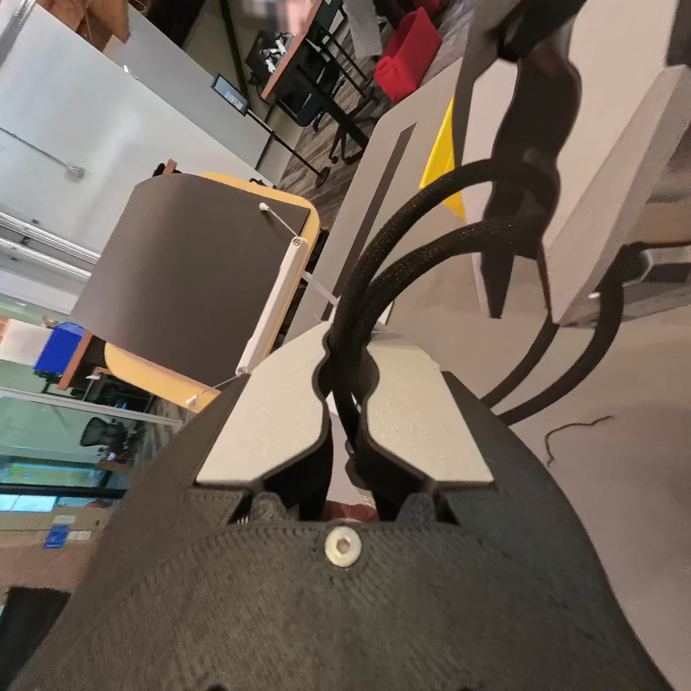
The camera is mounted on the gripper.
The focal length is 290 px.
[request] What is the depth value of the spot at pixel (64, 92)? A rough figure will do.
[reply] 3.2 m
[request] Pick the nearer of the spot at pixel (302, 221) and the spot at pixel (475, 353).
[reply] The spot at pixel (475, 353)
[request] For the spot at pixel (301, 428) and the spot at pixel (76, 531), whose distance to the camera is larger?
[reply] The spot at pixel (76, 531)
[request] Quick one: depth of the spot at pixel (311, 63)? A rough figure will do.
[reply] 2.4 m
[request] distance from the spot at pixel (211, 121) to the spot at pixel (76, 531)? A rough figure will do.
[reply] 5.9 m
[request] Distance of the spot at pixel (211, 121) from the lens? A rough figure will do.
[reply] 4.8 m
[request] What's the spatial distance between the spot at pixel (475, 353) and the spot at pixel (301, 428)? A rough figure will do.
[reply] 0.3 m
